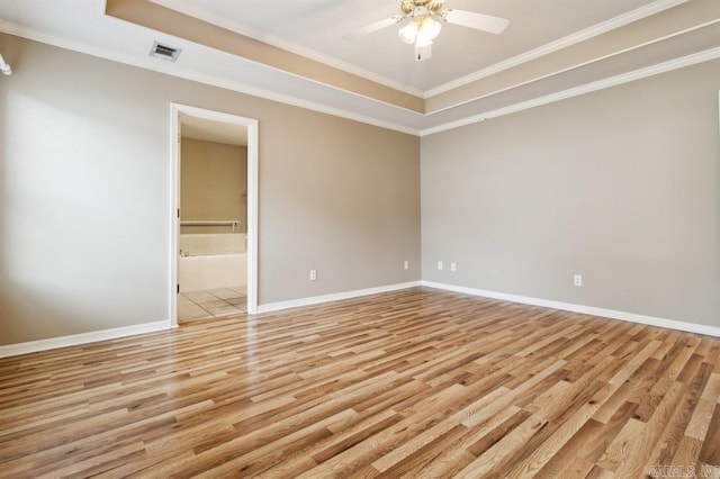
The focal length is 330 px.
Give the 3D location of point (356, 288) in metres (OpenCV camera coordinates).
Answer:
(-0.06, 0.72, 4.82)

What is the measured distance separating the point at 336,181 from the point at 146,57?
7.99 feet

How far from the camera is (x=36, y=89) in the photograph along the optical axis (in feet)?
8.93

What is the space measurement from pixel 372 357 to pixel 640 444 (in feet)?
5.27

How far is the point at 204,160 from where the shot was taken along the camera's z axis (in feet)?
22.0

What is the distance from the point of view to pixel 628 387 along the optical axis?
6.88ft

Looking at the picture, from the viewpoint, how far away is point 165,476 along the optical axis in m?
1.35

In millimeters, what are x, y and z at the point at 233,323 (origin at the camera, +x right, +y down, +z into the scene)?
(-1354, 897, 3529)

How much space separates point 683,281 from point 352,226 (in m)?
3.67

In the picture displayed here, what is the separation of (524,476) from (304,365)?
5.05 feet

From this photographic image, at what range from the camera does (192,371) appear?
235 centimetres

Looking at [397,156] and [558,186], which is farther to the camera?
[397,156]

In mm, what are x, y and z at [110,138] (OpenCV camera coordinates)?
(-2285, -923, 3025)

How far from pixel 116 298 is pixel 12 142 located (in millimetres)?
1490

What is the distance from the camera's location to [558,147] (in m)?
4.04

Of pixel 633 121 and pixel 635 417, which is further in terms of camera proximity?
pixel 633 121

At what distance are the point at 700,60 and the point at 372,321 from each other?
13.2ft

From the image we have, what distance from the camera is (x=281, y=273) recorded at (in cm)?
411

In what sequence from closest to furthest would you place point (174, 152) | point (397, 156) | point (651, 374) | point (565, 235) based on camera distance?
1. point (651, 374)
2. point (174, 152)
3. point (565, 235)
4. point (397, 156)

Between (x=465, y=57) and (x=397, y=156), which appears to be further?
(x=397, y=156)

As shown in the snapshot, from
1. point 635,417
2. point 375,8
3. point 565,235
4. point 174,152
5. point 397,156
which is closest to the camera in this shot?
point 635,417

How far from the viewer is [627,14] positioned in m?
2.84

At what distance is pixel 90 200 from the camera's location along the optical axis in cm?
295
